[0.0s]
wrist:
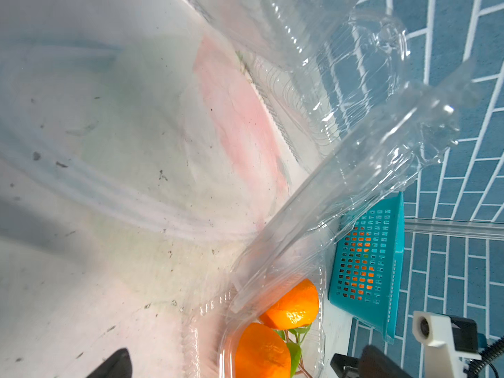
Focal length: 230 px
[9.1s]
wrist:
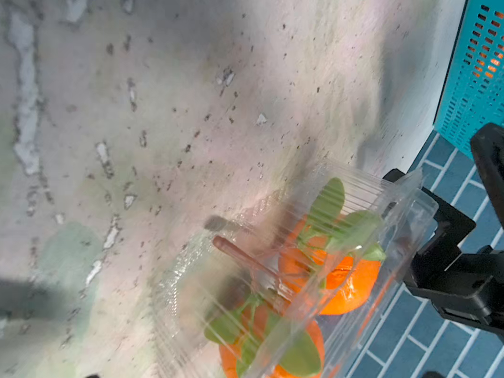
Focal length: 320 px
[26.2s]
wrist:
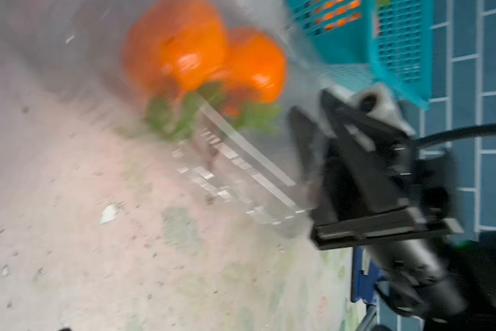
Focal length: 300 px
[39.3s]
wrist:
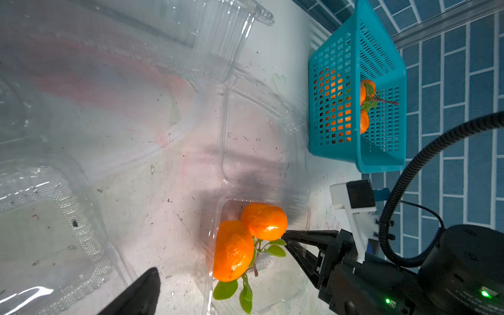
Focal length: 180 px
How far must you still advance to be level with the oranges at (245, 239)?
8.1 cm
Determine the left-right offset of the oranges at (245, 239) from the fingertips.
0.1 cm to the left
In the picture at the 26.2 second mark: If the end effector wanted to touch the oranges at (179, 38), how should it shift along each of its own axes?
2.4 cm to the left / 7.0 cm up / 11.3 cm forward
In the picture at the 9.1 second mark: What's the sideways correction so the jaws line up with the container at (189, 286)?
3.2 cm to the left
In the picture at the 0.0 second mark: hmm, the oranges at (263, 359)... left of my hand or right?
Right
